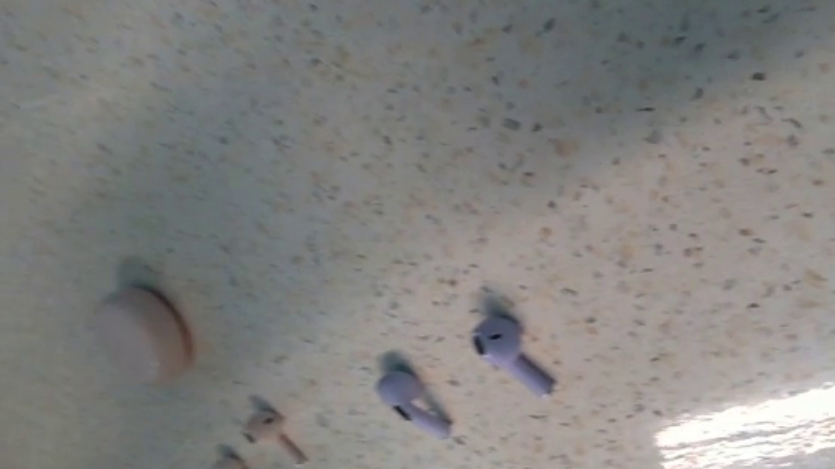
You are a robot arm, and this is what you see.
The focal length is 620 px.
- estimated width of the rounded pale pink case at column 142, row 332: 4.1 cm
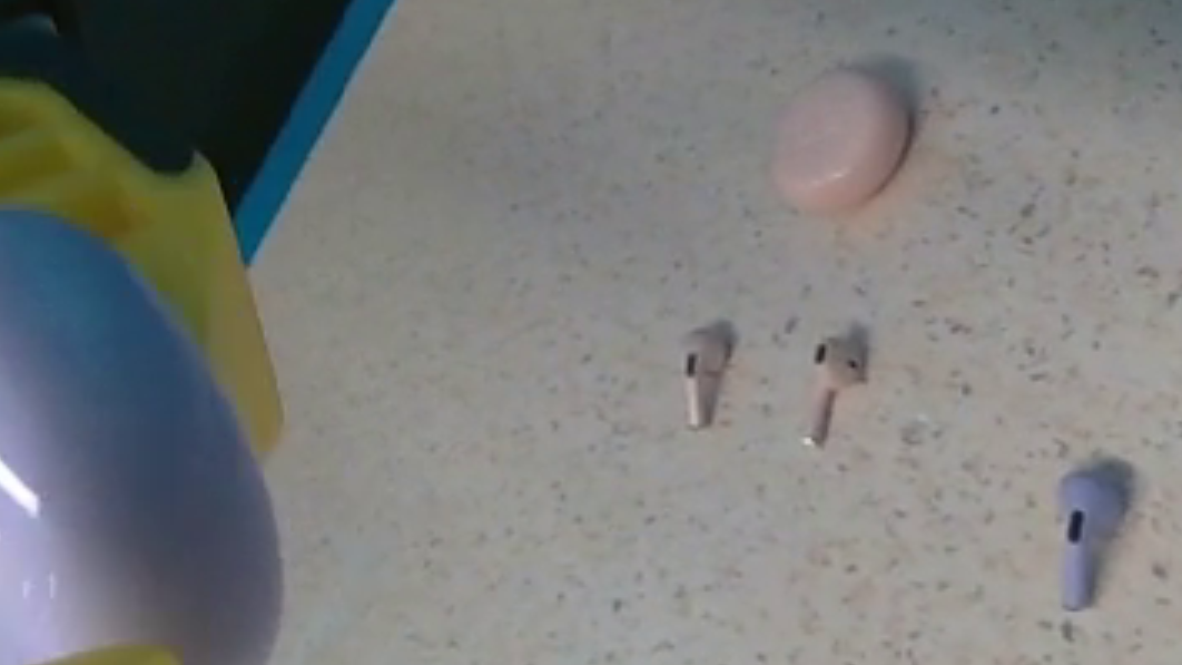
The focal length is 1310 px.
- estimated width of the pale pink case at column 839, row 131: 4.7 cm
